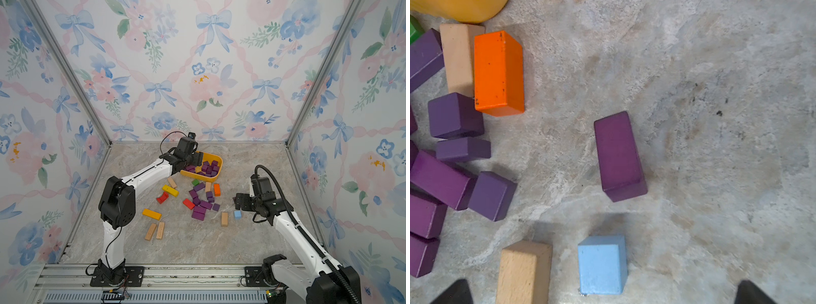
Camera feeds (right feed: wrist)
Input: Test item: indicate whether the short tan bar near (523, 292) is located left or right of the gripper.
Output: left
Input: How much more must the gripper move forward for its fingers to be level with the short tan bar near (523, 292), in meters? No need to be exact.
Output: approximately 0.08 metres
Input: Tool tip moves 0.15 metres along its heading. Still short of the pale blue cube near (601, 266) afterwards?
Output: no
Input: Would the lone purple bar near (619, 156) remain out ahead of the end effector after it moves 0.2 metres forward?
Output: no
